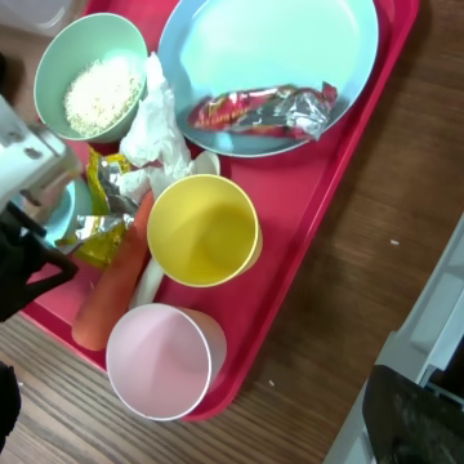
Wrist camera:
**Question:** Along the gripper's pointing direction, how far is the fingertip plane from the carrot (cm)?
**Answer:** roughly 22.0 cm

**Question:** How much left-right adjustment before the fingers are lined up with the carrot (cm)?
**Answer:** 7.1 cm to the left

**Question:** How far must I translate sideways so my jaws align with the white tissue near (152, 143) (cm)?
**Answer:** 2.8 cm to the left

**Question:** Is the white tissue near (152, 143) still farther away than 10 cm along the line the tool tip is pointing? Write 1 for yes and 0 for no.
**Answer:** 1

